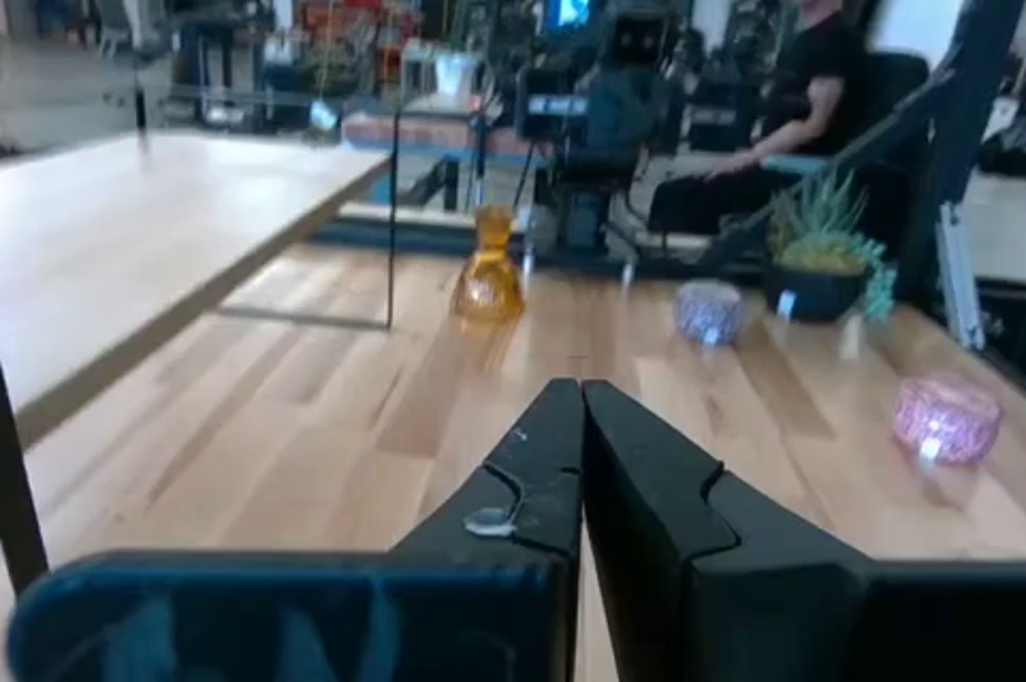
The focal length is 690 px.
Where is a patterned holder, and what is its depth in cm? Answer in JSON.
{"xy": [950, 412], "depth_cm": 46.9}
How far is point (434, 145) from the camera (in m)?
2.06
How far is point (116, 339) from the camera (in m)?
0.22
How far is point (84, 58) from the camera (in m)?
3.47
